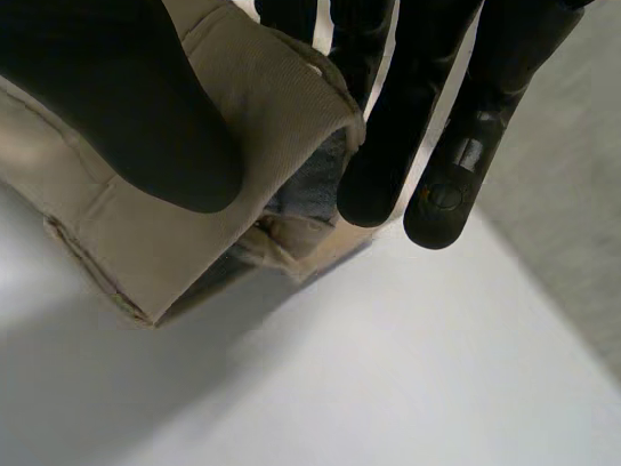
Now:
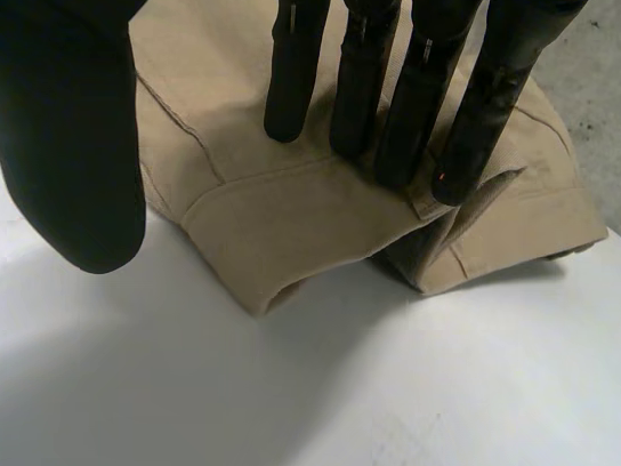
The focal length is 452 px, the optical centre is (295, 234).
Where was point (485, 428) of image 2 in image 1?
[305, 376]
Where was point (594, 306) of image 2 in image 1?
[433, 297]
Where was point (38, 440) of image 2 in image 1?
[33, 361]
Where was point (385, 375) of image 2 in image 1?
[245, 338]
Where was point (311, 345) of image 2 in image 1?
[199, 316]
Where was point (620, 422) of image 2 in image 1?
[407, 379]
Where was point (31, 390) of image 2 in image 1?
[29, 334]
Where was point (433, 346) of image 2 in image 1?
[286, 321]
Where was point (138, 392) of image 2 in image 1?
[88, 339]
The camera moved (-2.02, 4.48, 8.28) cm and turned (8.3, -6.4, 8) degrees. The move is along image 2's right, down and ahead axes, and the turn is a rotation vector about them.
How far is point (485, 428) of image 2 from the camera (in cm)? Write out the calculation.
Same point in image 1: (305, 376)
Lens distortion: small
Without the rotation = (305, 376) rotated by (-8.3, 6.4, -8) degrees = (384, 447)
Parallax in x = 384 - 485 = -101 px
Pixels from centre = 384 - 295 = 89 px
Depth = (focal length * move right - pixels from centre * move ahead) / parallax = (452 * (-2.02) - 89 * 8.28) / (-101) = (-913.04 - 736.92) / (-101) = -1649.96 / (-101) = 16.3 cm
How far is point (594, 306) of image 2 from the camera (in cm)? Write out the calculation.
Same point in image 1: (433, 297)
Lens distortion: small
Without the rotation = (433, 297) rotated by (-8.3, 6.4, -8) degrees = (508, 344)
Parallax in x = 508 - 594 = -86 px
Pixels from centre = 508 - 295 = 213 px
Depth = (focal length * move right - pixels from centre * move ahead) / parallax = (452 * (-2.02) - 213 * 8.28) / (-86) = (-913.04 - 1763.64) / (-86) = -2676.68 / (-86) = 31.1 cm
